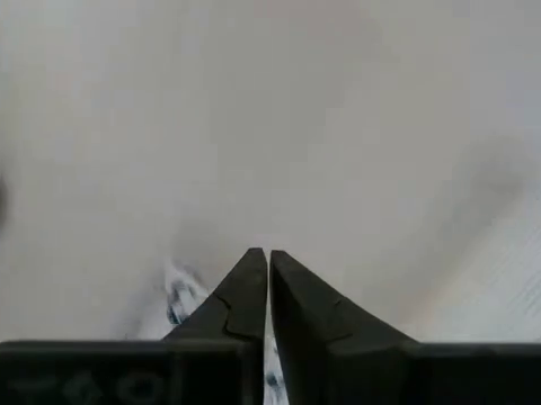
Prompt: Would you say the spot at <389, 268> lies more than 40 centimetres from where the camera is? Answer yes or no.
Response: No.

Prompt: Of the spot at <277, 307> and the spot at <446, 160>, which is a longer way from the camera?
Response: The spot at <446, 160>.

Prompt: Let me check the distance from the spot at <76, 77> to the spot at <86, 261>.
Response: Approx. 9.5 centimetres.

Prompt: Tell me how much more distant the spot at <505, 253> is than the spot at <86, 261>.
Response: Approx. 4.8 centimetres.

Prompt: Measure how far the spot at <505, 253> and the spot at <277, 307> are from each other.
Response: Approx. 20.2 centimetres.

